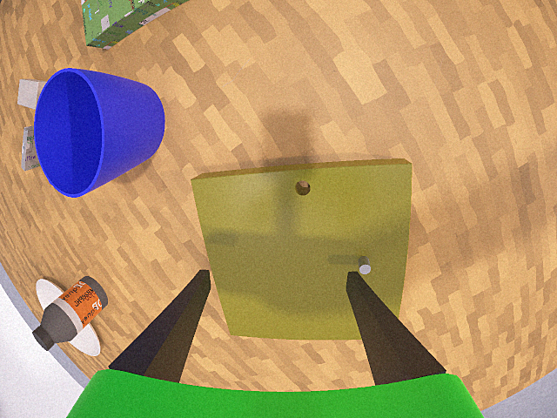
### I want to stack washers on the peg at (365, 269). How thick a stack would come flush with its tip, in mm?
13 millimetres

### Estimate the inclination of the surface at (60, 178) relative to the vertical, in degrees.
3 degrees

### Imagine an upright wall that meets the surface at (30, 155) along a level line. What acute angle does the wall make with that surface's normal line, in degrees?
88 degrees

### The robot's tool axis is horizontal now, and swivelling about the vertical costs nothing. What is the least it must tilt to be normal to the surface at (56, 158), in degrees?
4 degrees

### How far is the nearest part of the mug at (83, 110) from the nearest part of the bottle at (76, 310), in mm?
163 millimetres

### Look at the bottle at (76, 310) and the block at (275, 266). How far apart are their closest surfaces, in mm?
198 millimetres

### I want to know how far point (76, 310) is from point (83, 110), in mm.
240 millimetres

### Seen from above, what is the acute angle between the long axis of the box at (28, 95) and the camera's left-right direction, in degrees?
18 degrees

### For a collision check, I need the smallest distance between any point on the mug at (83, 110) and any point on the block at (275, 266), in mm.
45 millimetres

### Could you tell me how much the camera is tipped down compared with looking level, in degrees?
67 degrees

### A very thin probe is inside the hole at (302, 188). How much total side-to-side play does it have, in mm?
11 millimetres

